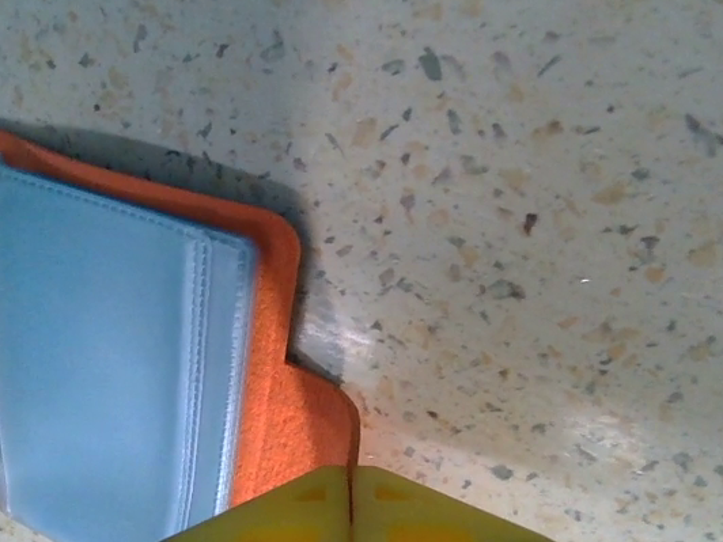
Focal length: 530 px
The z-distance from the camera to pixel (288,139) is ninety-five millimetres.
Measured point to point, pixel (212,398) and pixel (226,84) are fifty-nine millimetres apart.
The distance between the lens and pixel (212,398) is one hundred three millimetres.
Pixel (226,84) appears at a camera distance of ninety-six millimetres.
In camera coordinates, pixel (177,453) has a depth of one hundred eight millimetres.
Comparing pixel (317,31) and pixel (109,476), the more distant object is pixel (109,476).
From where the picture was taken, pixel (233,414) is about one hundred four millimetres away.
